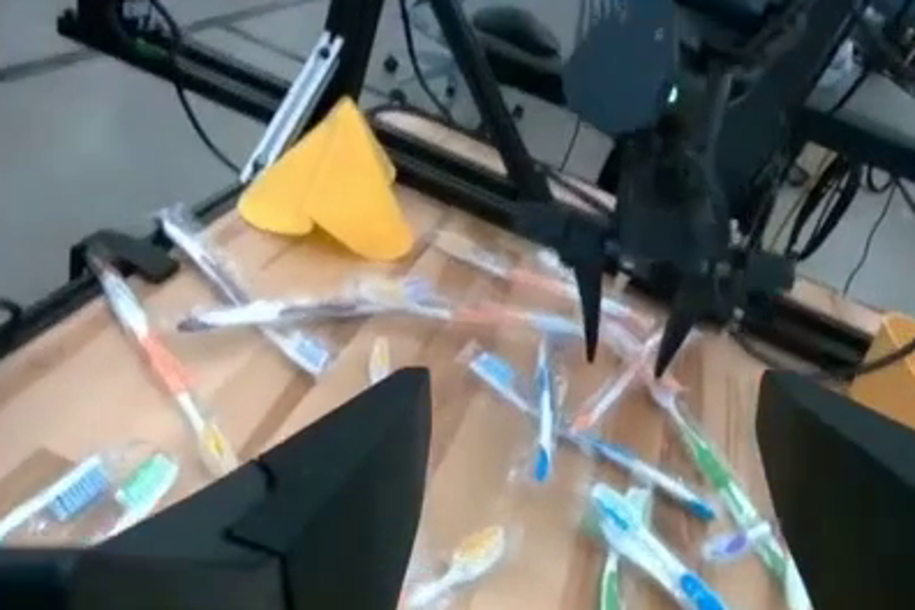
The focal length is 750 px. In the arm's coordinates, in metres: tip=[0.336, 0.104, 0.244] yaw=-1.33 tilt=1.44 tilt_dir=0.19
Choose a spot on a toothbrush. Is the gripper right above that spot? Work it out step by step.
Toothbrush: pixel (629, 537)
Where the gripper would land: below the image
Error right in the image ≈ 0.125 m
Error up in the image ≈ 0.200 m
Image right, in the arm's axes = (cos(yaw), sin(yaw)) = (cos(-1.33), sin(-1.33)) = (0.238, -0.971)
Image up, in the arm's axes = (-sin(yaw), cos(yaw)) = (0.971, 0.238)
Move = error right × image right + error up × image up = 0.125 × (0.238, -0.971) + 0.200 × (0.971, 0.238) = (0.224, -0.074) m
Goal = tip + move = (0.336, 0.104) + (0.224, -0.074) = (0.560, 0.030) m
Length of the move = √(0.224² + (-0.074)²) = 0.236 m
Lined up (within 0.02 m)? 0.236 ≥ 0.02, so no
